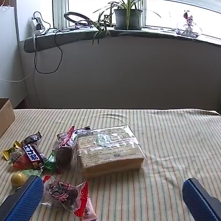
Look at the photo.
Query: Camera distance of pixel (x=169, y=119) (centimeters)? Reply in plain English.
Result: Pixel (x=169, y=119) appears at a camera distance of 41.2 cm.
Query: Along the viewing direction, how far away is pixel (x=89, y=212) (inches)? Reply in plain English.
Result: Pixel (x=89, y=212) sits 7.9 in from the camera.
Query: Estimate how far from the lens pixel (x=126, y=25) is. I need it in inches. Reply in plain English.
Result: The camera is separated from pixel (x=126, y=25) by 27.6 in.
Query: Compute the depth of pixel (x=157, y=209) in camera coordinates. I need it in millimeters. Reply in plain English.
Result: The camera sees pixel (x=157, y=209) at a depth of 205 mm.
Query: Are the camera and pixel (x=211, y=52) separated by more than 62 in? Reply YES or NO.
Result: NO
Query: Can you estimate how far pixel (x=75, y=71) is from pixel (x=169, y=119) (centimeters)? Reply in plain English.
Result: The distance from pixel (x=169, y=119) to pixel (x=75, y=71) is 53.9 cm.
